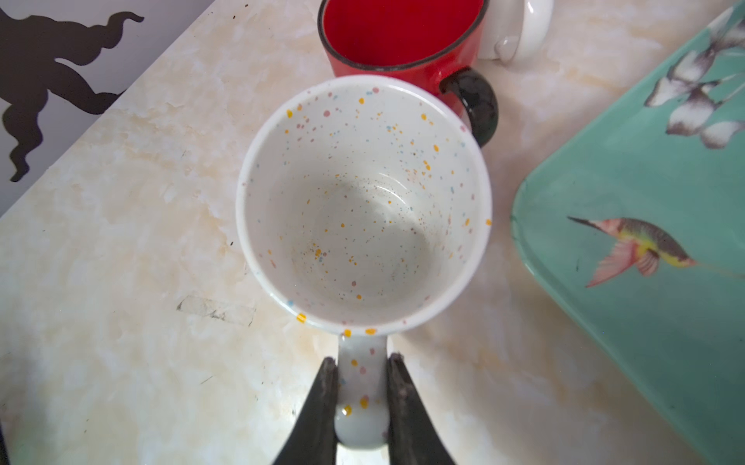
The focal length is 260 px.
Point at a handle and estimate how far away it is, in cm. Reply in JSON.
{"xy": [464, 83], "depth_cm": 12.1}
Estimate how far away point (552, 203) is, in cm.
16.8
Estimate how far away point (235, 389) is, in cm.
18.0
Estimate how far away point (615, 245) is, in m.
0.15
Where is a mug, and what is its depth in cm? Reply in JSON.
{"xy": [412, 199], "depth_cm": 13.7}
